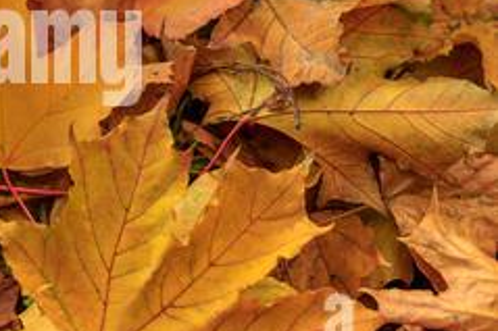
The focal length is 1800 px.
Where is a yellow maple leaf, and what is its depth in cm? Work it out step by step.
Position in the image: (140, 246)
Edges: (23, 284), (303, 196)
Apparent size = sqrt((303 - 23)^2 + (284 - 196)^2) = 294 px
Real size ≈ 10.6 cm
Distance = focal length * real size / apparent size = 1800 * 10.6 / 294 = 64.9 cm
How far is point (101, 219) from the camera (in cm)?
65.5
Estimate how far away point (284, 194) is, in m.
0.654
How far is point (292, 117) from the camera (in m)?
0.723
